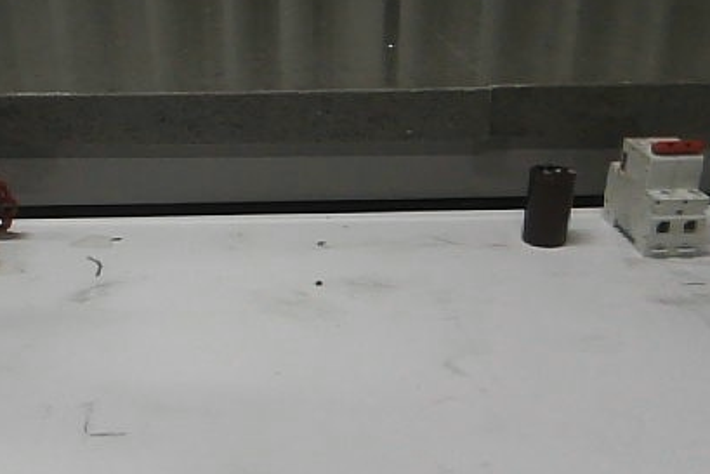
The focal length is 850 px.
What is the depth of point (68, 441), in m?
0.40
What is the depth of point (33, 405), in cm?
42.7
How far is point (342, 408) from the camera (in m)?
0.42
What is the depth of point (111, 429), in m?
0.41
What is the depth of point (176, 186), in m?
0.66
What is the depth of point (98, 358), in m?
0.47
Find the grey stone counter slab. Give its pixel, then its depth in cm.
(365, 68), 124.2 cm
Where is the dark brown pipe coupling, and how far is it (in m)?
(551, 188), 0.574 m
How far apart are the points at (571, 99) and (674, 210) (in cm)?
11.6
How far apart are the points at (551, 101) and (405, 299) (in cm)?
20.8
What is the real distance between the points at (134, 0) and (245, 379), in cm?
98.1
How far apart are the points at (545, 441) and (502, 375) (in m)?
0.06
